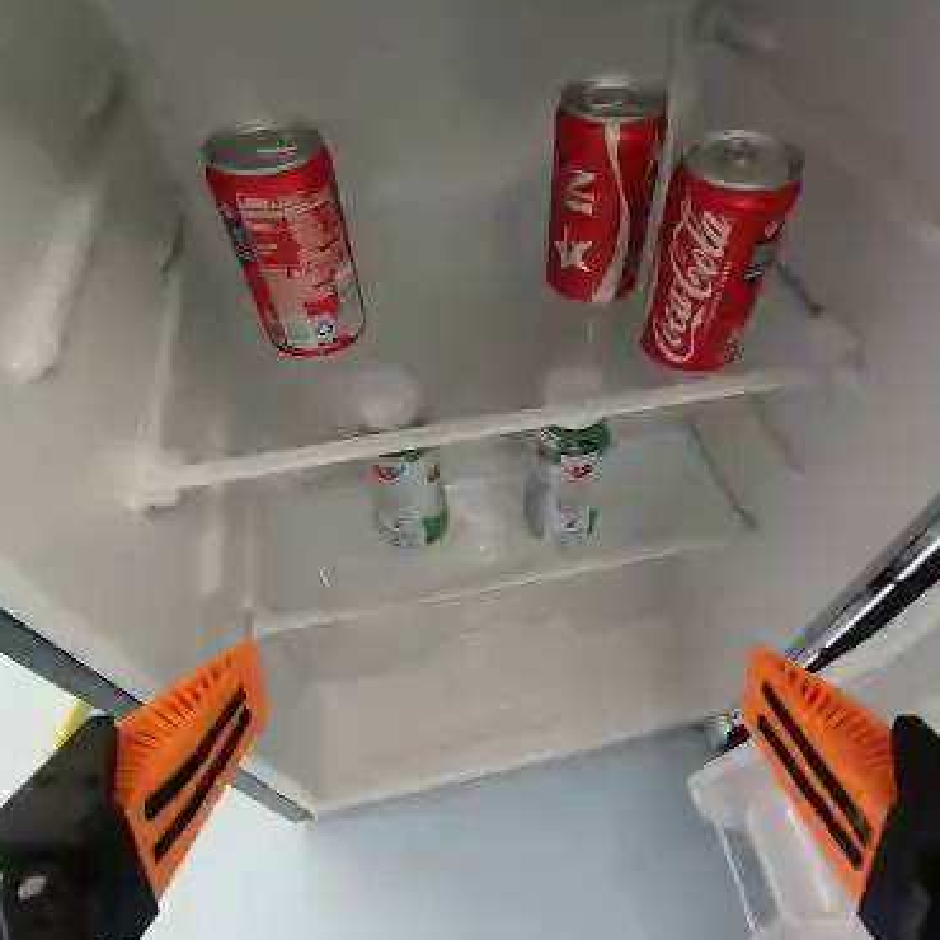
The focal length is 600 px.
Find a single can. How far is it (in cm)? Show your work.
Position in the image: (283, 242)
Edges: (236, 256), (344, 219)
Apparent span = sqrt((344 - 236)**2 + (256 - 219)**2) = 114 px
Physical span ~ 5.6 cm
Distance = focal length * physical span / apparent span = 600 * 5.6 / 114 = 29.5 cm
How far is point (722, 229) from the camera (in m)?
0.27
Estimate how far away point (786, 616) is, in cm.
47.6
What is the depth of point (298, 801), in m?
0.51
